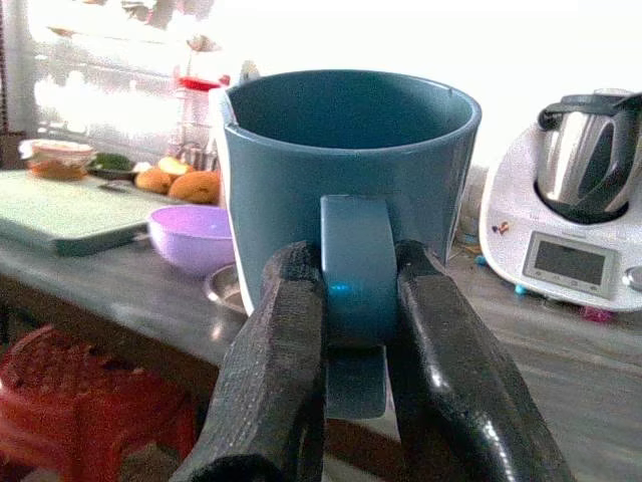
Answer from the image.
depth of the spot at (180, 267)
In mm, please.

The depth is 479 mm.

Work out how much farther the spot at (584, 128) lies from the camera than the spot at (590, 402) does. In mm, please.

Close to 247 mm.

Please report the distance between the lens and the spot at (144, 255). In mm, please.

520 mm, roughly.

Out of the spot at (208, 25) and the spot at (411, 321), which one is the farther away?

The spot at (208, 25) is further away.

